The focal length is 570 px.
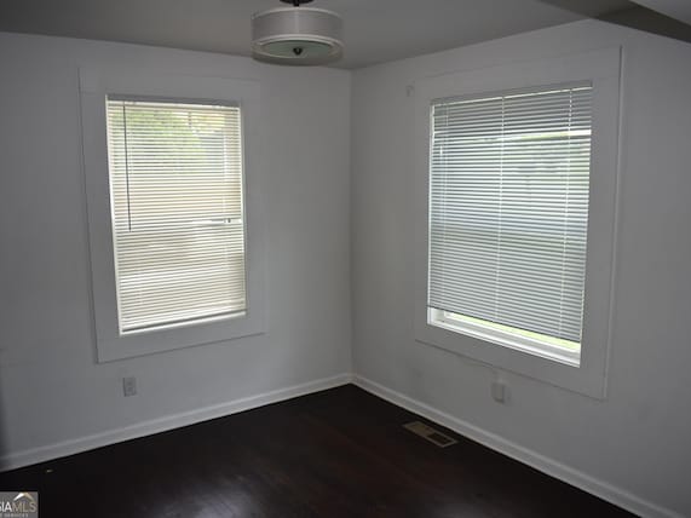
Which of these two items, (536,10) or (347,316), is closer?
(536,10)

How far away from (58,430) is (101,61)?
222 cm

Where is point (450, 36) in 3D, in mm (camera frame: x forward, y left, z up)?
(3272, -600, 1265)

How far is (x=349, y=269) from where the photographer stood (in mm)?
4625

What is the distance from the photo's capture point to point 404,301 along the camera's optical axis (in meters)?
4.16

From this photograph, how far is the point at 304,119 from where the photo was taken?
13.9 feet

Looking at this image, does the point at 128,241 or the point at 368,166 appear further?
the point at 368,166

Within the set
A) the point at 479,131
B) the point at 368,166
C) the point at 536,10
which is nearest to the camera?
the point at 536,10

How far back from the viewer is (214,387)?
4046 mm

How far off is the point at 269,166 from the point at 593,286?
2.30m

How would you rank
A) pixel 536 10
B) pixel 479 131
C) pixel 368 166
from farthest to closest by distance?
pixel 368 166, pixel 479 131, pixel 536 10

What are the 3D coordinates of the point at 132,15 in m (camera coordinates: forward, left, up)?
(2.81, 1.04, 1.19)

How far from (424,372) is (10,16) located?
3187mm

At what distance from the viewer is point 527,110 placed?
3202 mm

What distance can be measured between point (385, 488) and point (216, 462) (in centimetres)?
103

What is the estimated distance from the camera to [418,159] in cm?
390

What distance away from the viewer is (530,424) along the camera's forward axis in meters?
3.34

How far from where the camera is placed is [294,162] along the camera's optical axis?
4.24 m

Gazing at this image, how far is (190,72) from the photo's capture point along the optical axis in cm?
369

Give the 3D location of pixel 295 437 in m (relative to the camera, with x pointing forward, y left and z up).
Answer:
(3.75, 0.32, -1.17)

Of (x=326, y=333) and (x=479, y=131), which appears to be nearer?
(x=479, y=131)

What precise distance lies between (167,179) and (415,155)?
1654mm

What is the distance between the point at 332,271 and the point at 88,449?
2.08m
